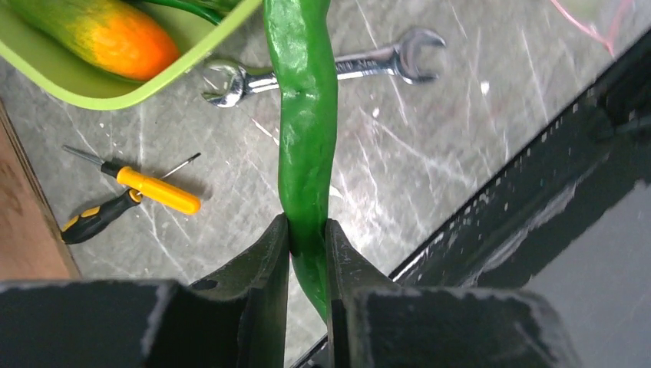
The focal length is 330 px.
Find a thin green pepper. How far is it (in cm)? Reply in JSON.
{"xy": [295, 17], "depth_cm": 10.7}
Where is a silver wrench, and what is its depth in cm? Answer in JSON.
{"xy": [389, 60], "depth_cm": 30.4}
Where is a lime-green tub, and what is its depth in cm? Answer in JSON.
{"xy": [75, 82], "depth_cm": 24.4}
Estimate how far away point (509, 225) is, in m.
0.35
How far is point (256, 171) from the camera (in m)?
0.33
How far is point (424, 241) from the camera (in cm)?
35.6
